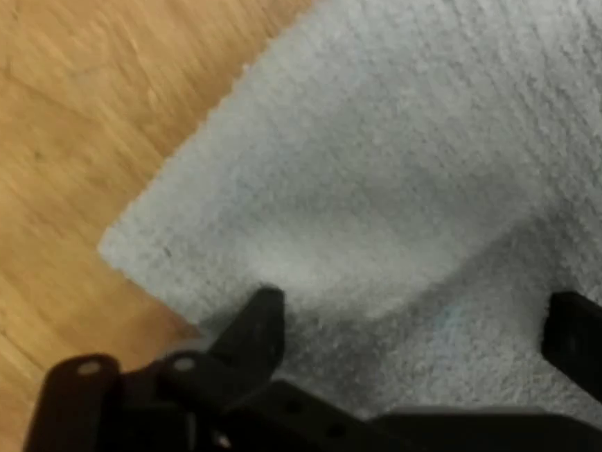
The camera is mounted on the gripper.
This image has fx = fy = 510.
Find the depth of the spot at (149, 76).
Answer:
14 cm
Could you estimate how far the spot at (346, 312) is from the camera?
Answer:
15 cm
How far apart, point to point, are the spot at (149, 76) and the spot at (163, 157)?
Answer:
2 cm
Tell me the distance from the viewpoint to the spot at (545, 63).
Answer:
13 cm
